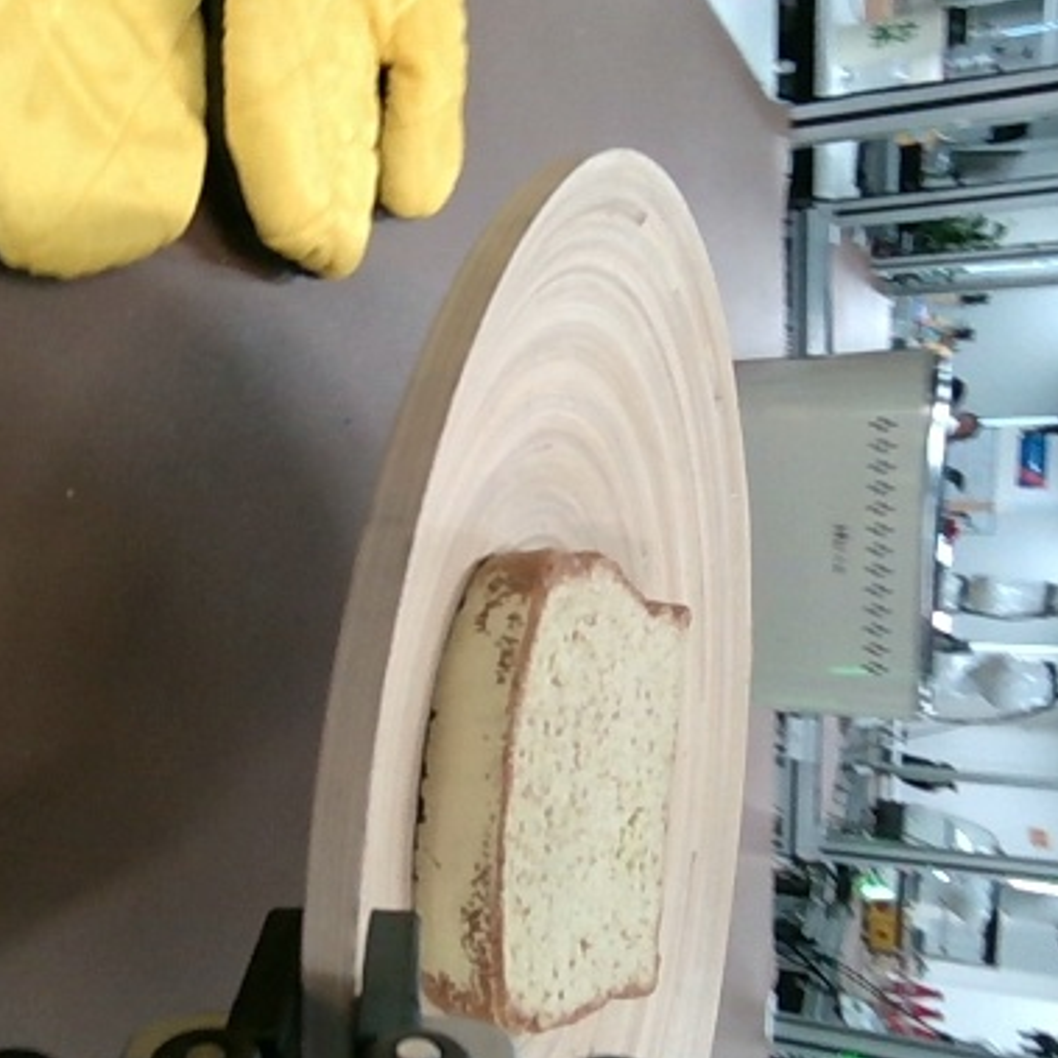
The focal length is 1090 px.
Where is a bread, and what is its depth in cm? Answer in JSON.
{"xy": [579, 830], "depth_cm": 23.6}
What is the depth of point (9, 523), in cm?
22.5
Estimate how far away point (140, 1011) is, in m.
0.268
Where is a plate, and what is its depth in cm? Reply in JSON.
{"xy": [579, 459], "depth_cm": 26.4}
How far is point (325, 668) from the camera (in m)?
0.346
